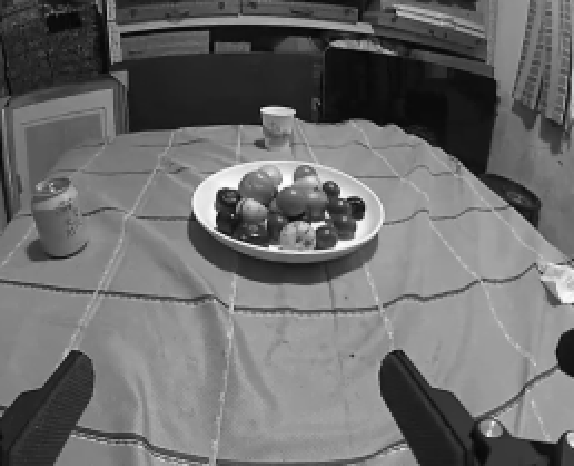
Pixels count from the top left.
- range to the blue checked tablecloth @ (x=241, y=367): 0.282 m
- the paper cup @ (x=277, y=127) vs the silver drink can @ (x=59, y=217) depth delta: 0.346 m
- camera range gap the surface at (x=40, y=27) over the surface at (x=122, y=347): 0.871 m
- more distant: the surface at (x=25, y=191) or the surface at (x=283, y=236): The surface at (x=25, y=191)
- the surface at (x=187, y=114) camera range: 1.451 m
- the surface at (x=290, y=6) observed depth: 1.325 m
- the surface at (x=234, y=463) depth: 0.206 m
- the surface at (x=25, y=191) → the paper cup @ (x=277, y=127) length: 1.358 m
